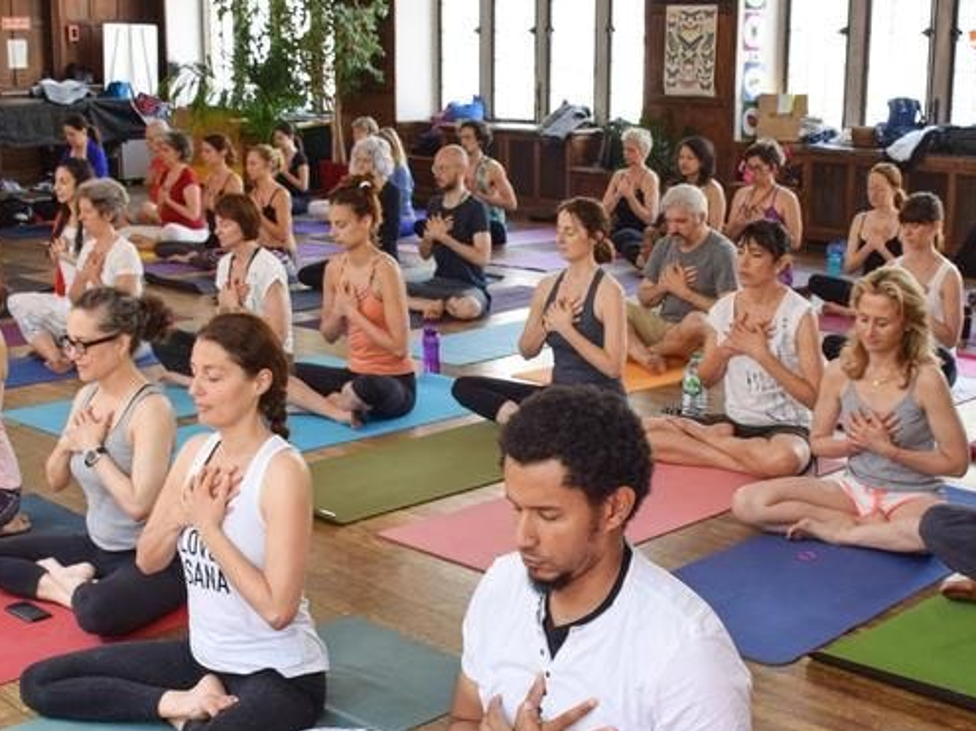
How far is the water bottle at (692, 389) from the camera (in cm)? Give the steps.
Edges: (694, 352), (694, 418)
Physical size: about 25.1 cm
Apparent size = 418 - 352 = 66 px
Focal length: about 1600 px
Distance = focal length * physical size / apparent size = 1600 * 25.1 / 66 = 608.5 cm
